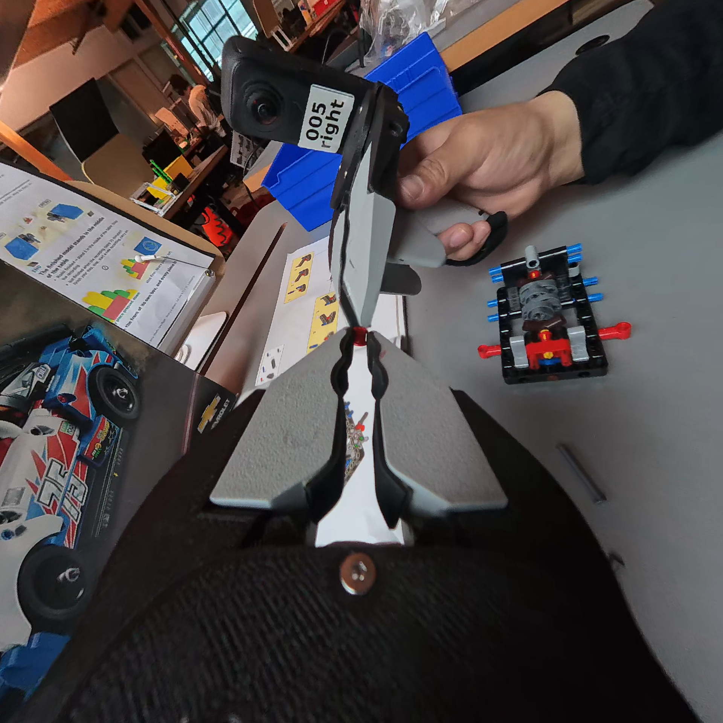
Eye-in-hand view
The real-world distance between pixel (119, 188) and pixel (197, 472) is approximately 212.5 centimetres.
From the camera's viewpoint, the closer of pixel (197, 472) and pixel (713, 722) is pixel (197, 472).
Comparing pixel (119, 188) and pixel (9, 3), the smaller distance from the camera belongs to pixel (119, 188).
The scene depth at pixel (34, 523) is 23.2 centimetres.
The actual distance between pixel (9, 70) and pixel (713, 722) is close to 740.4 centimetres.
The distance of pixel (705, 311) from pixel (34, 523) is about 47.6 centimetres.
The distance from the camera to pixel (9, 70) is 404.6 centimetres.
The distance from the camera to pixel (705, 311) comes out to 17.3 centimetres.
